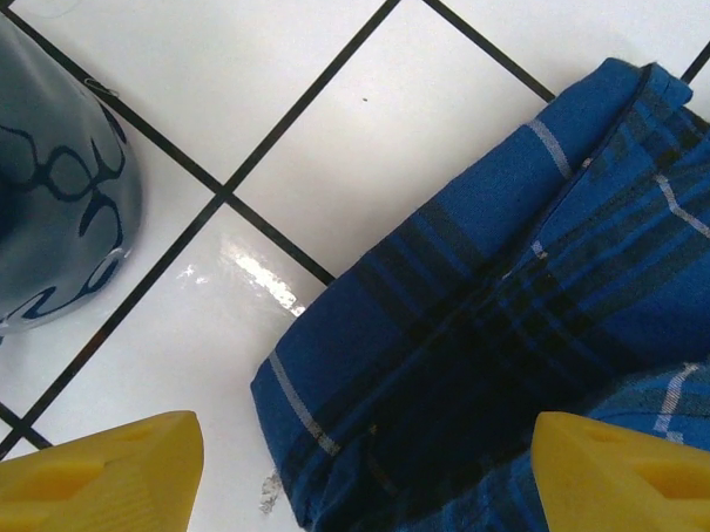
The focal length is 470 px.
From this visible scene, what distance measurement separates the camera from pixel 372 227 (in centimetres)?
15.9

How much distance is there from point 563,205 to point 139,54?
0.149 m

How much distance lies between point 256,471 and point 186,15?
0.157 m

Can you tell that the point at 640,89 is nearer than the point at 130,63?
Yes

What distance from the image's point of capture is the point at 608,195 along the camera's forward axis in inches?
5.53

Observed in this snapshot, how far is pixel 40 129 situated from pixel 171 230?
6.3 centimetres

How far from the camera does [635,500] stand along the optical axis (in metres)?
0.061

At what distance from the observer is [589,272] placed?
0.469ft

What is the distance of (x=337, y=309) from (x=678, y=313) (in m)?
0.105

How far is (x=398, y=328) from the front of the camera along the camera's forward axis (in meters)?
0.139

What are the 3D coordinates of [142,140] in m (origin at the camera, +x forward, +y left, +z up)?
(0.157, 0.072, 0.043)

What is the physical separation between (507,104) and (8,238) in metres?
0.151

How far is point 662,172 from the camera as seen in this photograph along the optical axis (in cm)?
14.2

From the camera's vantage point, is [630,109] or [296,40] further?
[296,40]

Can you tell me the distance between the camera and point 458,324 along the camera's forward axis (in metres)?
0.141

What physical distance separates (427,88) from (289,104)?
0.049 m

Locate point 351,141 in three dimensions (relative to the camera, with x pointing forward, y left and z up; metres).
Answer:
(0.160, 0.001, 0.043)

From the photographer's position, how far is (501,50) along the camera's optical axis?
164 mm

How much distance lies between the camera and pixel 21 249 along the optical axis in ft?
0.319

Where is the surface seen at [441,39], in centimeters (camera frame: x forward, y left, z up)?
(16.4, -3.1, 8.1)
